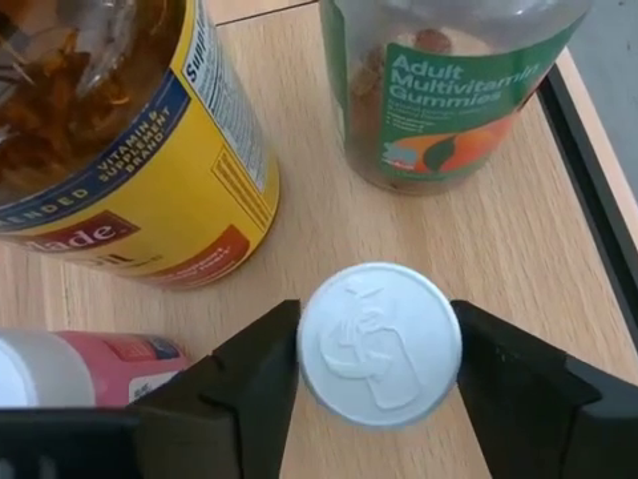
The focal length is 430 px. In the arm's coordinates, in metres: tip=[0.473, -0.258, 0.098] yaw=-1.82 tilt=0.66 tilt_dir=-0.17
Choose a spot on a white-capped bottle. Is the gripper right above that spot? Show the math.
White-capped bottle: at (379, 342)
Spot straight below the gripper: (381, 316)
Error right in the image ≈ -0.001 m
Error up in the image ≈ -0.008 m
Image right, in the arm's axes = (cos(yaw), sin(yaw)) = (cos(-1.82), sin(-1.82)) = (-0.247, -0.969)
Image up, in the arm's axes = (-sin(yaw), cos(yaw)) = (0.969, -0.247)
Move = error right × image right + error up × image up = -0.001 × (-0.247, -0.969) + (-0.008) × (0.969, -0.247) = (-0.008, 0.003) m
Target = tip + move = (0.473, -0.258) + (-0.008, 0.003) = (0.465, -0.255) m
Length of the move = √((-0.008)² + 0.003²) = 0.009 m
Lined up (within 0.02 m)? 0.009 < 0.02, so yes
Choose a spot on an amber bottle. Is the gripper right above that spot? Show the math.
Amber bottle: at (77, 133)
Spot straight below the gripper: (381, 316)
Error right in the image ≈ -0.048 m
Error up in the image ≈ 0.022 m
Image right, in the arm's axes = (cos(yaw), sin(yaw)) = (cos(-1.82), sin(-1.82)) = (-0.247, -0.969)
Image up, in the arm's axes = (-sin(yaw), cos(yaw)) = (0.969, -0.247)
Move = error right × image right + error up × image up = -0.048 × (-0.247, -0.969) + 0.022 × (0.969, -0.247) = (0.033, 0.041) m
Target = tip + move = (0.473, -0.258) + (0.033, 0.041) = (0.506, -0.217) m
Length of the move = √(0.033² + 0.041²) = 0.053 m
Lined up (within 0.02 m)? 0.053 ≥ 0.02, so no
